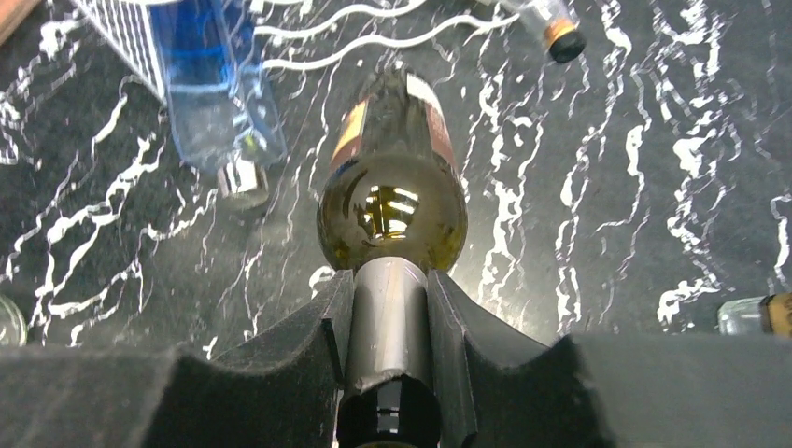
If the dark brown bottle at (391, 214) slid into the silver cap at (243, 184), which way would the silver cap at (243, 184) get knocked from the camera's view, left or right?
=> left
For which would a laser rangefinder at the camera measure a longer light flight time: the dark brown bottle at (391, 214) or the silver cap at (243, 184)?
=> the silver cap
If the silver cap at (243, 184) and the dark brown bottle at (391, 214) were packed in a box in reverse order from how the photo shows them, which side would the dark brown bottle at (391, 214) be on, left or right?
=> left
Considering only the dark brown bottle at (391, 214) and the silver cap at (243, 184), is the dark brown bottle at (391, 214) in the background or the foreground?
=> the foreground
